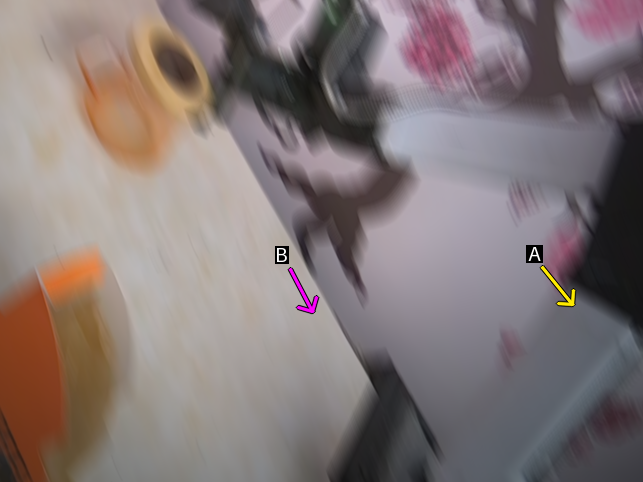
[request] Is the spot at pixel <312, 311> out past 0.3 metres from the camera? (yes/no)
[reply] yes
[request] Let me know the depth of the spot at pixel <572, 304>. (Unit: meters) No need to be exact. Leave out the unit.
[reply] 0.43
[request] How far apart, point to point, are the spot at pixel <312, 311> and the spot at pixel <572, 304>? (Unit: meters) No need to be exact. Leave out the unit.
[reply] 0.35
